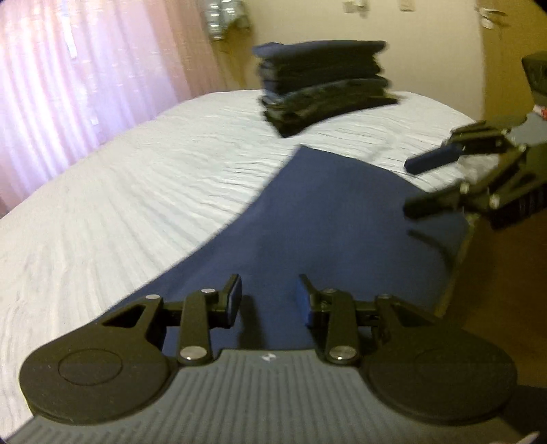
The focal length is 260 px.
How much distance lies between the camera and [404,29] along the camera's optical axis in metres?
1.125

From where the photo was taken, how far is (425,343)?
2.46 inches

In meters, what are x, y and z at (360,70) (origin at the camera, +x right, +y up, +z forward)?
(0.249, 0.461, 0.606)

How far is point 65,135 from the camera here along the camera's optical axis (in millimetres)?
1359

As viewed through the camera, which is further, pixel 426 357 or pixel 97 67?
pixel 97 67

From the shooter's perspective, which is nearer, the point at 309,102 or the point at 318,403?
the point at 318,403

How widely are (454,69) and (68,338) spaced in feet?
5.954

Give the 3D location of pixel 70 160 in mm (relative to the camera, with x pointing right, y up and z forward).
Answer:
(-1446, 543, 1443)

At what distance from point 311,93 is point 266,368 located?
63.6cm

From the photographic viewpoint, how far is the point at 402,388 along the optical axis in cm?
4.9

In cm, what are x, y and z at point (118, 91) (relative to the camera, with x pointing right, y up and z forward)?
(-116.0, 109.3, 153.8)

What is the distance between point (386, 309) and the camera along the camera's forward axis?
8.8cm

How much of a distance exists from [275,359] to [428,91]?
5.910 feet

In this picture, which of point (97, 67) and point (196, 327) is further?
point (97, 67)

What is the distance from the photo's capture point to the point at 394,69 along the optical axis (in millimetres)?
1350

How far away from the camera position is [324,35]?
5.215ft

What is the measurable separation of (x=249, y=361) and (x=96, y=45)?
7.479ft

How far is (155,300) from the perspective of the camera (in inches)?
3.83

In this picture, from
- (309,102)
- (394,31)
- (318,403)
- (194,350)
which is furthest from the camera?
(394,31)

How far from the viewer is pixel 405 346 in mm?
63

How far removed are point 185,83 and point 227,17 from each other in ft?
2.471

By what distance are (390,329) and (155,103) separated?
2.248 m

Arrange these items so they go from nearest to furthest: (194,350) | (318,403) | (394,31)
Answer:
(318,403) → (194,350) → (394,31)
